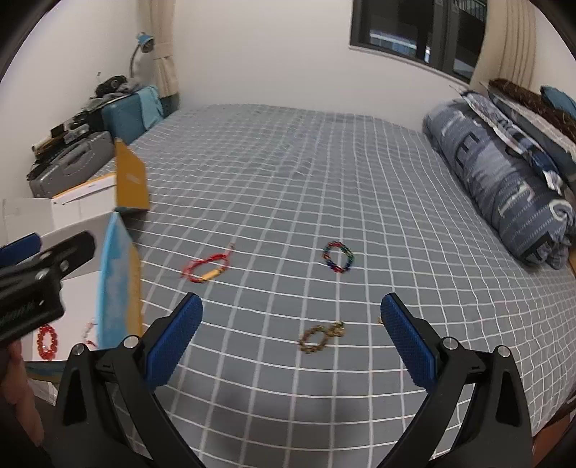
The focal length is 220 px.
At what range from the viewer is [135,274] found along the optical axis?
295 millimetres

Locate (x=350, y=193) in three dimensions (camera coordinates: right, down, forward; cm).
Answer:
(15.2, -11.2, 58.2)

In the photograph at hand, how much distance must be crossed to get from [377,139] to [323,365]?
903 mm

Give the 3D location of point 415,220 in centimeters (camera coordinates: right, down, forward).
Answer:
(31.2, -3.6, 51.1)

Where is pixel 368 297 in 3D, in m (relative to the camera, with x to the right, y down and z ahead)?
(0.120, 0.101, 0.334)

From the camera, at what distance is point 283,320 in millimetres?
297

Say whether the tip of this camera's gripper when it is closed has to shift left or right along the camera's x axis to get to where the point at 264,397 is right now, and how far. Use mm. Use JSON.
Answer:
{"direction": "left", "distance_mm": 37}

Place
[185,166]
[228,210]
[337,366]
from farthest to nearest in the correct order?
1. [185,166]
2. [228,210]
3. [337,366]

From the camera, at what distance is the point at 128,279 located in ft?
0.854

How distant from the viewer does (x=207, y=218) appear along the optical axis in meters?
0.454

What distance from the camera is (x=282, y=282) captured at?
346 millimetres

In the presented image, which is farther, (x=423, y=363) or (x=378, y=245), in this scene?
(x=378, y=245)

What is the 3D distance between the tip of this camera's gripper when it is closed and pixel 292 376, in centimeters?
18.0

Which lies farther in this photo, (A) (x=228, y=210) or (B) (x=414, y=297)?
(A) (x=228, y=210)

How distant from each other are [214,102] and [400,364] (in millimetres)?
1370

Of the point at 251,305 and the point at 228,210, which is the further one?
the point at 228,210

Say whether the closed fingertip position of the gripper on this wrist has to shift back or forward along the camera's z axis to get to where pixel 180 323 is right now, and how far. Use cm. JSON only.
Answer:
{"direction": "back", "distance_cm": 4.6}

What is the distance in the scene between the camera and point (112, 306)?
7.34 inches

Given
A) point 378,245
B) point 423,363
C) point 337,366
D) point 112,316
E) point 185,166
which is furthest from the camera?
point 185,166

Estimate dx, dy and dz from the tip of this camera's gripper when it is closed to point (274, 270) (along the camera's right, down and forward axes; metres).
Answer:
(-0.034, 0.023, 0.235)

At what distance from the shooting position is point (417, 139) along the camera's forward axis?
905 mm

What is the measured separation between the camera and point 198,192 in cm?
52.9

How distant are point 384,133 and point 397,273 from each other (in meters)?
0.786

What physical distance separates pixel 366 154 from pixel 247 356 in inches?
30.48

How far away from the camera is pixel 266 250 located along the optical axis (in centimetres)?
39.8

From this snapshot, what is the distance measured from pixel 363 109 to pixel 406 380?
114.7 cm

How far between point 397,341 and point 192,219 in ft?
1.499
